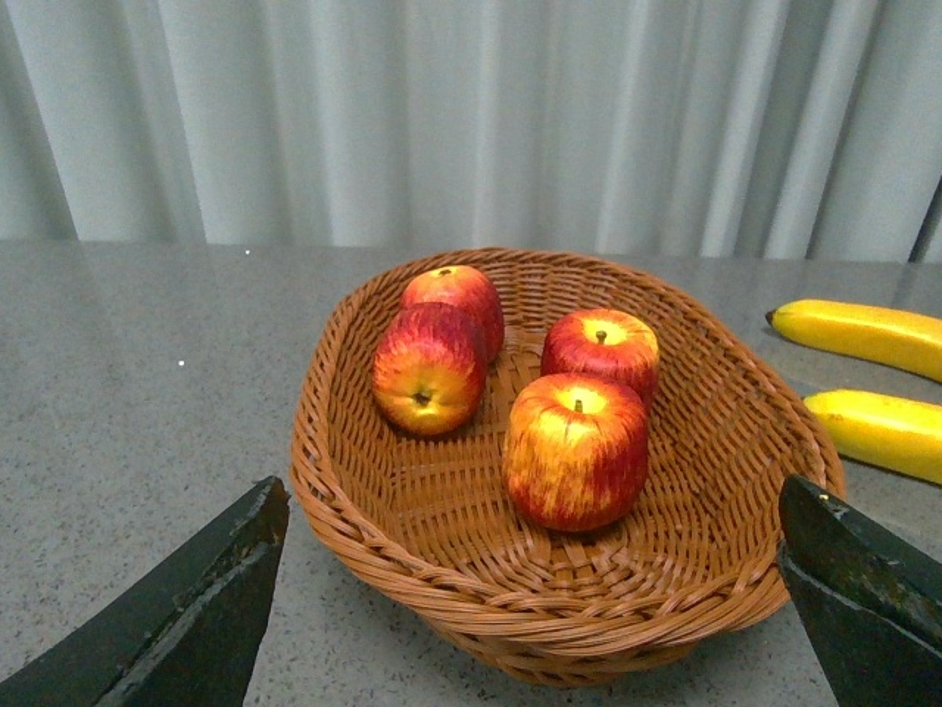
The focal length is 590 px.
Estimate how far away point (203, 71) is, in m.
0.58
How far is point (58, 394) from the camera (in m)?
0.40
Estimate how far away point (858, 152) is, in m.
0.63
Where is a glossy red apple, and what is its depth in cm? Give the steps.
Position in the image: (459, 286)
Edges: (419, 274), (503, 328)
Apparent size = sqrt((503 - 419)^2 + (328 - 274)^2) = 100 px
Real size: about 6.5 cm
Depth = focal length * real size / apparent size = 590 * 6.5 / 100 = 38.4 cm
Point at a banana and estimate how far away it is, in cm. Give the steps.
Position in the image: (901, 339)
Edges: (851, 356), (865, 305)
Apparent size = sqrt((865 - 851)^2 + (356 - 305)^2) = 53 px
Real size: about 4.1 cm
Depth = focal length * real size / apparent size = 590 * 4.1 / 53 = 45.6 cm
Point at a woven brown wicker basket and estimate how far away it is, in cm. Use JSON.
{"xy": [551, 607], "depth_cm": 17.5}
